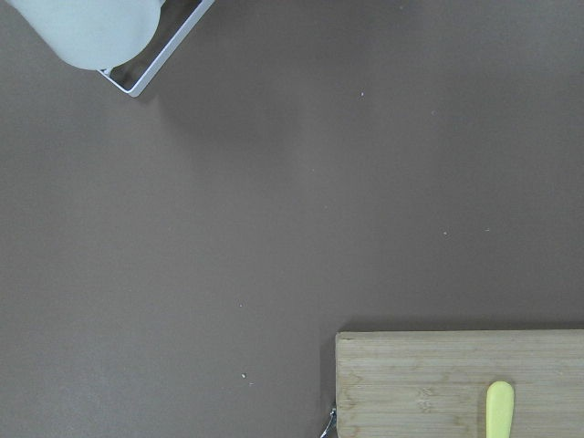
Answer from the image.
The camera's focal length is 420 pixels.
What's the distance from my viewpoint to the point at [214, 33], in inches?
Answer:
13.7 in
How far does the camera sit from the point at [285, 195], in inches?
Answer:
13.9 in
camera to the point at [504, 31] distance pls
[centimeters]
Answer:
34.7 cm
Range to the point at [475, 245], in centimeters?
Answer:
35.4 cm
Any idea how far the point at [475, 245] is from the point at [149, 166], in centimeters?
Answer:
28.0 cm
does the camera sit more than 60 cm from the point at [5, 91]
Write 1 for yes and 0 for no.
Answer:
0
